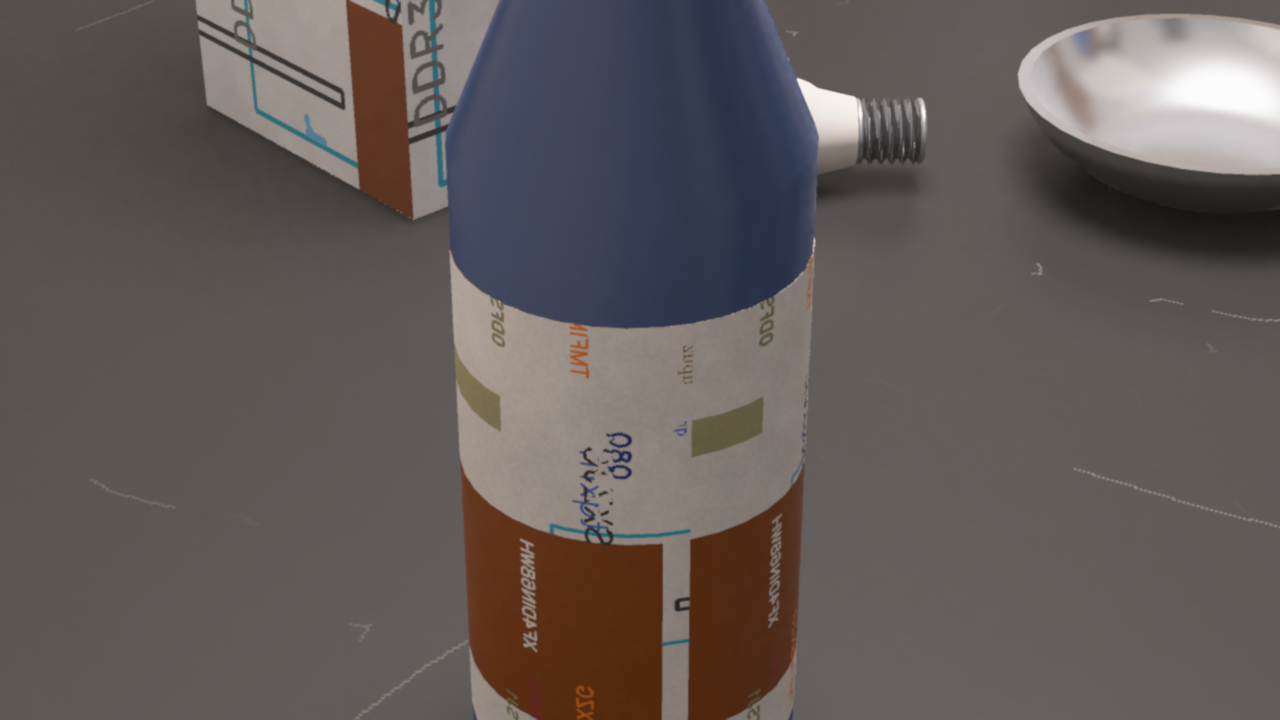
(1) what depth is the surface at (1049, 385) at
Report lengths in centimetres. Number only.
Solution: 48.3
(2) depth of the bowl at (1165, 107)
Report lengths in centimetres. Number only.
Solution: 59.3
(3) Along the viewing direction, how far away is the surface at (709, 62)? Report lengths in centimetres. Number only.
Solution: 29.8
(4) Quick one: depth of the surface at (820, 639)? Report lengths in centimetres. Number only.
Solution: 40.8
(5) Report the depth value at the surface at (300, 111). Report lengths in centimetres. Number only.
Solution: 56.9
(6) Tell me the distance from the viewpoint to the surface at (679, 34). Report lengths in centimetres. Number only.
Solution: 29.6
(7) Report the depth value at the surface at (761, 453). Report lengths in centimetres. Number only.
Solution: 32.7
(8) Camera distance of the surface at (725, 542)? Report lengths in centimetres. Number only.
Solution: 33.0
